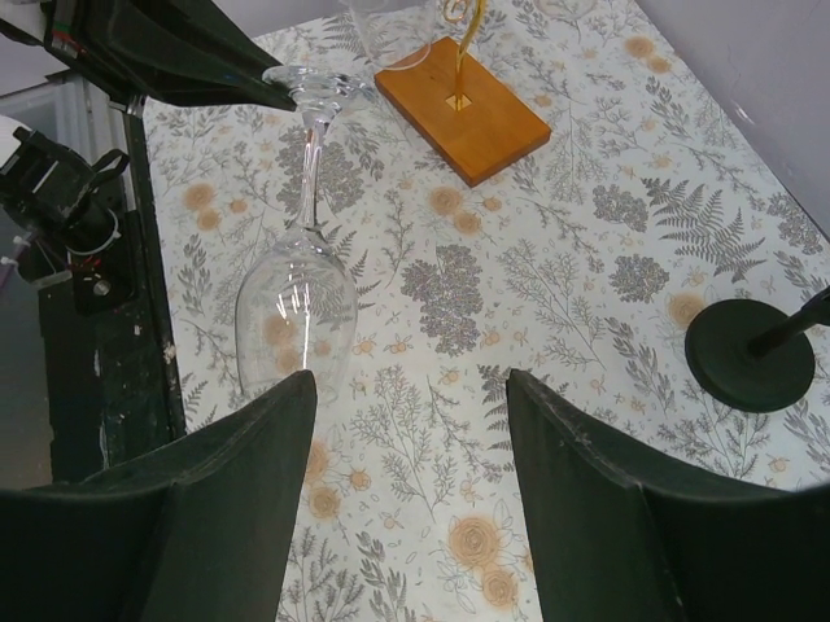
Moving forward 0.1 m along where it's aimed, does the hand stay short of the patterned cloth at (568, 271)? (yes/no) yes
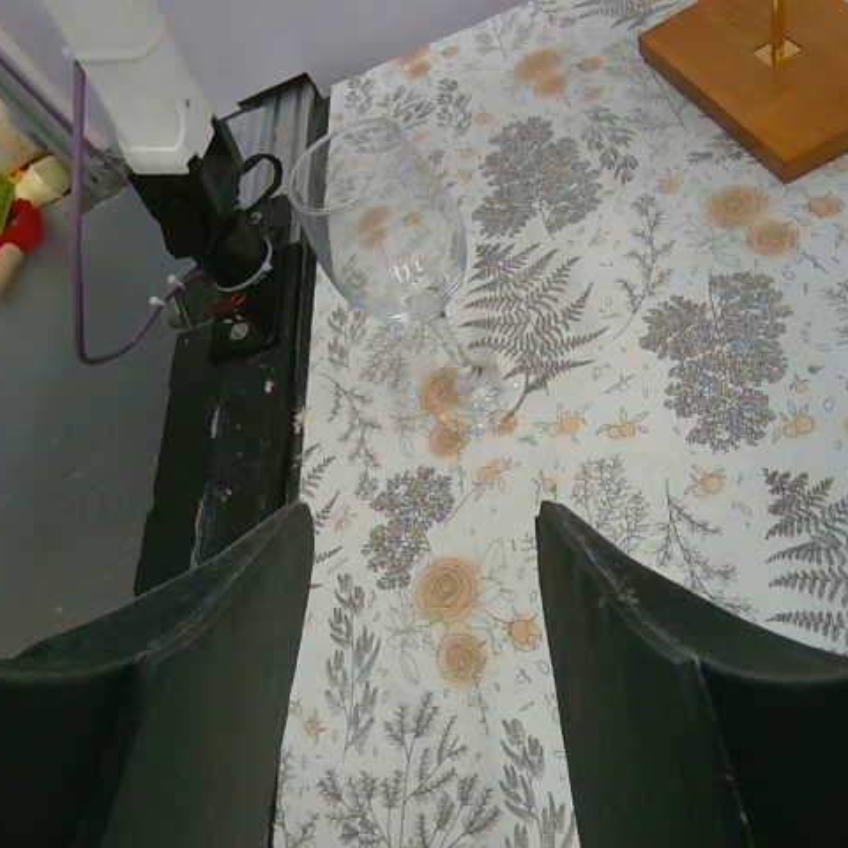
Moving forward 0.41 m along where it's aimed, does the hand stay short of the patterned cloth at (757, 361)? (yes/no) no
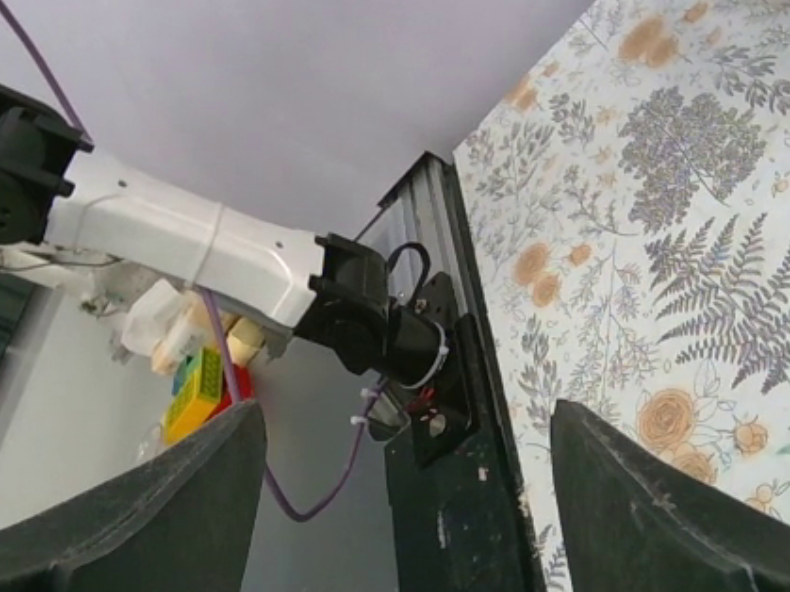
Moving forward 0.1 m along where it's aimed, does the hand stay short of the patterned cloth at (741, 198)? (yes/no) yes
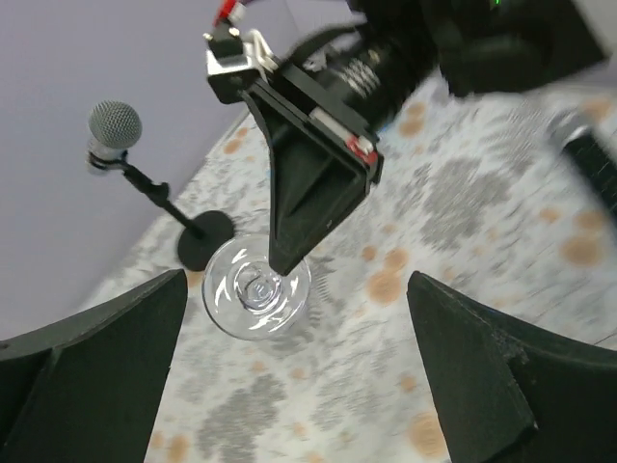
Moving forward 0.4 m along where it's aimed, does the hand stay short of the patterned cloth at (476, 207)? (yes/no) no
